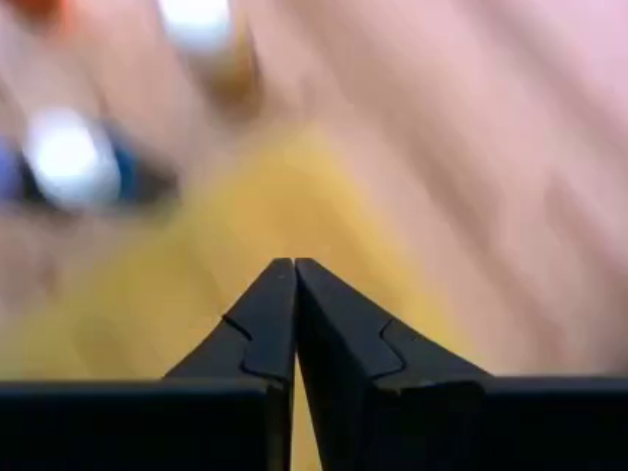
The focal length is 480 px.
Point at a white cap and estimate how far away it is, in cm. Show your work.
Position in the image: (70, 153)
Edge pixels: (32, 172), (110, 146)
Size in the image = √((110 − 32)² + (172 − 146)²) = 82 px
Physical size ≈ 3.0 cm
Depth = focal length × physical size / size in the image = 480 × 3.0 / 82 = 17.6 cm
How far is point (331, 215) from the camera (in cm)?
26.3
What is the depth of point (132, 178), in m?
0.21
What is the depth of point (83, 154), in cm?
18.2
